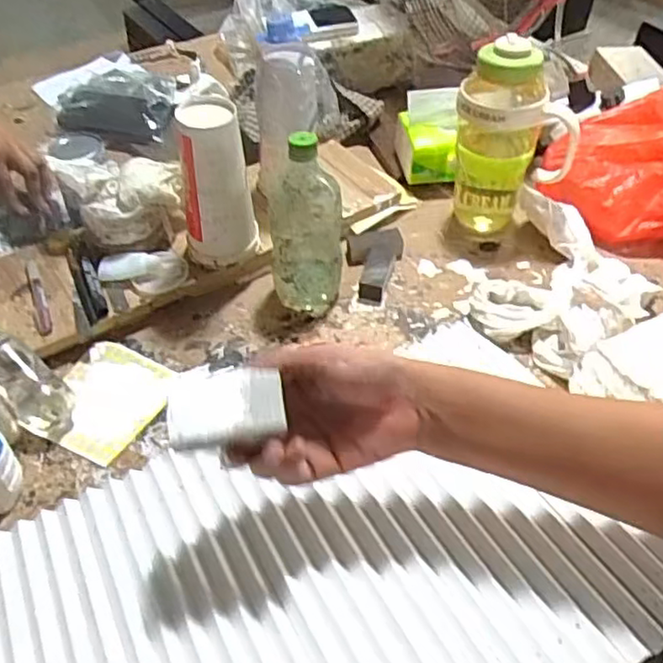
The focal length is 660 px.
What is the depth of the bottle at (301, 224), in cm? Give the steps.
Opposite edges: (303, 131), (308, 316)
True span ~ 20.3 cm
Span in pixels = sqrt((308 - 303)**2 + (316 - 131)**2) = 185 px
Depth = focal length * true span / span in pixels = 660 * 20.3 / 185 = 72.4 cm
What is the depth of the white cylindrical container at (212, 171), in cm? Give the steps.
Opposite edges: (207, 94), (226, 266)
True span ~ 19.1 cm
Span in pixels = sqrt((226 - 207)**2 + (266 - 94)**2) = 173 px
Depth = focal length * true span / span in pixels = 660 * 19.1 / 173 = 72.9 cm
